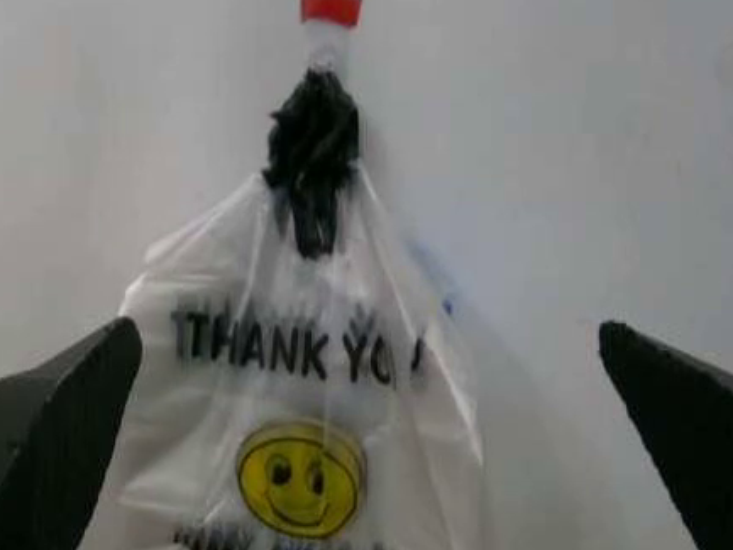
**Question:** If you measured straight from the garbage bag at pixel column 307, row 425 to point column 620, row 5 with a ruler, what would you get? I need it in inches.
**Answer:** 13.7 inches

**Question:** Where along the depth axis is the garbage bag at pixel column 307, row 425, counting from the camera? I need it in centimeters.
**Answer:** 45.5 centimeters

